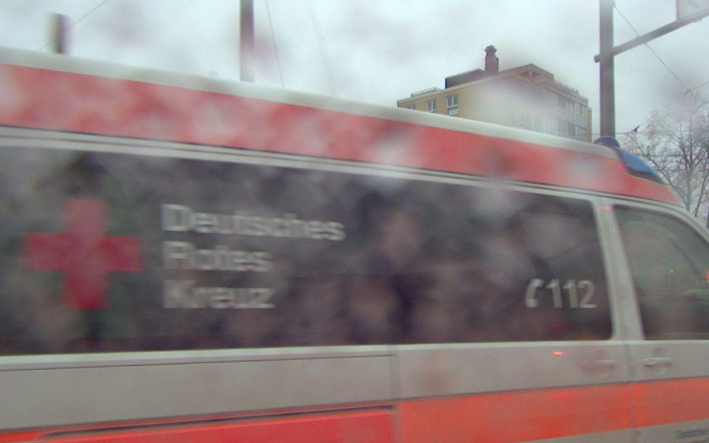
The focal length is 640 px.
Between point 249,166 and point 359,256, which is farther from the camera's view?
point 359,256

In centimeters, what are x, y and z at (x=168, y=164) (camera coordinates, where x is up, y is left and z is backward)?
(16, 55, -188)

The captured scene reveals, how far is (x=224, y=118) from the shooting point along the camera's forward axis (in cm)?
201

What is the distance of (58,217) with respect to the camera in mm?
1653

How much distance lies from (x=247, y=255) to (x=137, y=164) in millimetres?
393

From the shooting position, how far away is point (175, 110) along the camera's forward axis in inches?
74.9

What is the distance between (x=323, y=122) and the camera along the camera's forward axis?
2.26 m

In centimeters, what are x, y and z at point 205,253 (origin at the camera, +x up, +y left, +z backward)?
(-8, 39, -168)

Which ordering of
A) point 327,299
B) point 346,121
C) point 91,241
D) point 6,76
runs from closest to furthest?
1. point 91,241
2. point 6,76
3. point 327,299
4. point 346,121

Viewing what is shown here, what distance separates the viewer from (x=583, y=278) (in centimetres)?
267

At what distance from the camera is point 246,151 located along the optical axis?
1.99 meters

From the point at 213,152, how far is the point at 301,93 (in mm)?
439

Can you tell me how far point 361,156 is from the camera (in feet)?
7.50

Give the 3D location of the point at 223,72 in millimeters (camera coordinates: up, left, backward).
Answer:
(450, 418, -2053)

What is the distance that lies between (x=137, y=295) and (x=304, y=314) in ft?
1.84

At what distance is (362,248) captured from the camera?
7.05 ft

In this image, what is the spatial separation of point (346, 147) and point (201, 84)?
1.76 feet

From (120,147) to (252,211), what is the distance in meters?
0.39

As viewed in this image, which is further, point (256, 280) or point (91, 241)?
point (256, 280)

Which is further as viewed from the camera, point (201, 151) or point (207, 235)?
point (201, 151)

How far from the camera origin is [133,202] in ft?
5.66

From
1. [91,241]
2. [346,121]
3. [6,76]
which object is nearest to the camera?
[91,241]

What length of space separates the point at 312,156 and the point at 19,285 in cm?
98
